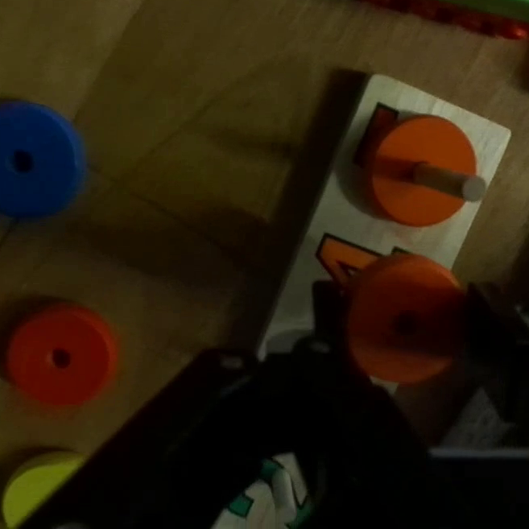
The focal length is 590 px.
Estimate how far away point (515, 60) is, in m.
0.213
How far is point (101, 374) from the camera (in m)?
0.213
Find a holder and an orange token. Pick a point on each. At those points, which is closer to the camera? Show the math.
Holder: pixel (490, 135), depth ~ 21.1 cm
Orange token: pixel (409, 296), depth ~ 16.0 cm
Comparison: 16.0 < 21.1
Closer to the camera: orange token
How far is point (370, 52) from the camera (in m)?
0.207
